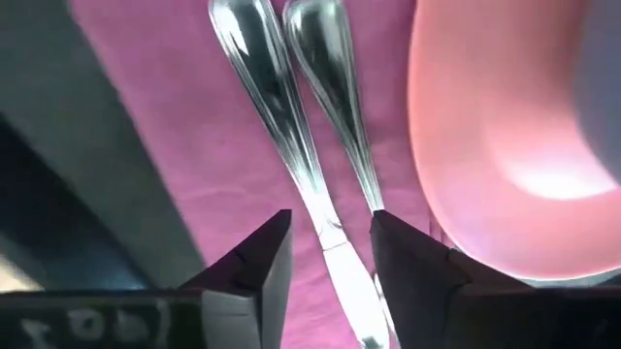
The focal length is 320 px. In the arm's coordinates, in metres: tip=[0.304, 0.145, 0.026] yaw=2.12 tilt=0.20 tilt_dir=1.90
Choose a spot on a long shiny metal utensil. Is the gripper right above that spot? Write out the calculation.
Long shiny metal utensil: pixel (245, 22)
Spot straight below the gripper: (322, 195)
Gap right in the image ≈ -0.026 m
Gap up in the image ≈ 0.065 m
Image right, in the arm's axes = (cos(yaw), sin(yaw)) = (cos(2.12), sin(2.12)) = (-0.522, 0.853)
Image up, in the arm's axes = (-sin(yaw), cos(yaw)) = (-0.853, -0.522)
Move = gap right × image right + gap up × image up = -0.026 × (-0.522, 0.853) + 0.065 × (-0.853, -0.522) = (-0.042, -0.056) m
Goal = tip + move = (0.304, 0.145) + (-0.042, -0.056) = (0.262, 0.089) m
Length of the move = √((-0.042)² + (-0.056)²) = 0.070 m
Lined up (within 0.02 m)? 0.070 ≥ 0.02, so no
